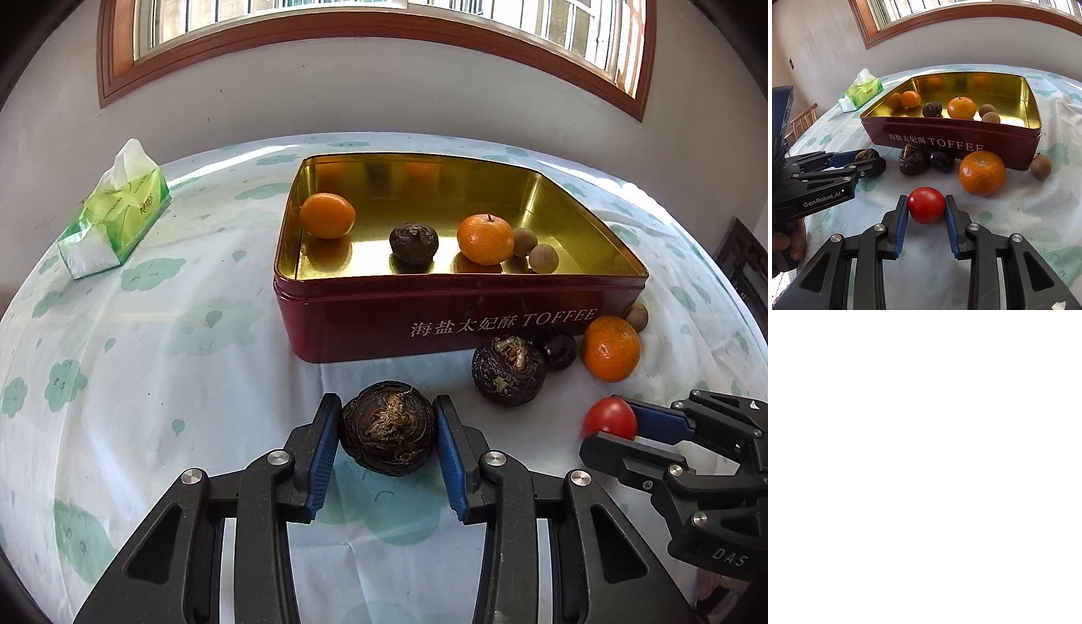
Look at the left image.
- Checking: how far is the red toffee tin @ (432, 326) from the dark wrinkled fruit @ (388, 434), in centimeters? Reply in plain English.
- The distance is about 5.8 cm.
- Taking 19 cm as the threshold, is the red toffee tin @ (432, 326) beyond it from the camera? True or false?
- false
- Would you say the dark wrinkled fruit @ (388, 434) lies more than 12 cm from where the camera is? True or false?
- false
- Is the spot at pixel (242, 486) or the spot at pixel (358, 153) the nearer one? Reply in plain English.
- The spot at pixel (242, 486), by the look of it.
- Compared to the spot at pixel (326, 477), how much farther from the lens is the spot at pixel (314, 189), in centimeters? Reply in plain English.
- About 15.4 cm further away.
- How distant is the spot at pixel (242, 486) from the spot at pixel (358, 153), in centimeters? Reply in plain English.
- Just about 25.1 cm.
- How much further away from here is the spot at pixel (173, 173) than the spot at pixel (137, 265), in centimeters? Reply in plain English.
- The spot at pixel (173, 173) is 16.2 cm farther back.
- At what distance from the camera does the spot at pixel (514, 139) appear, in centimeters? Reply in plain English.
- 58.8 cm from the camera.
